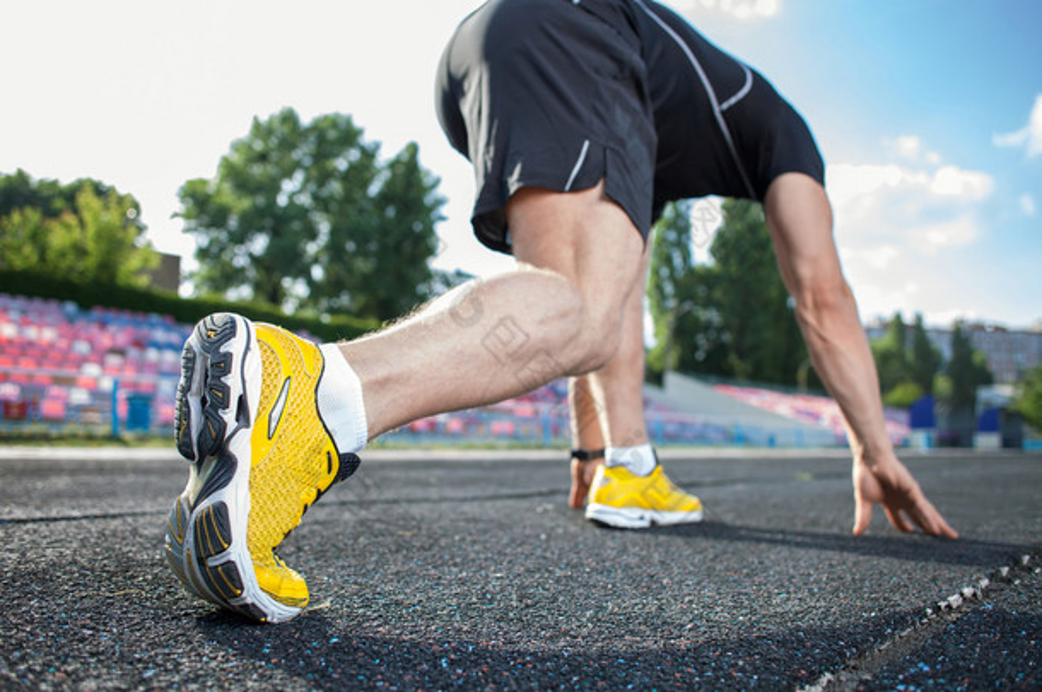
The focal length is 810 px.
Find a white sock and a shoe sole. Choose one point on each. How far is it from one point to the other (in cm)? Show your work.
White sock: at (342, 402), depth ≈ 76.0 cm
Shoe sole: at (217, 469), depth ≈ 70.9 cm
Difference in the image plane ≈ 11.2 cm
Depth difference = 76.0 − 70.9 = 5.1 cm
Straight-line distance = √(difference in the image plane² + depth difference²) = √(11.2² + 5.1²) = 12.3 cm
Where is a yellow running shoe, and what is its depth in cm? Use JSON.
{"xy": [248, 463], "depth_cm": 71.3}
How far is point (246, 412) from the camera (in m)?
0.714
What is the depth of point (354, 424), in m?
0.764
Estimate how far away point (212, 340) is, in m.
0.721
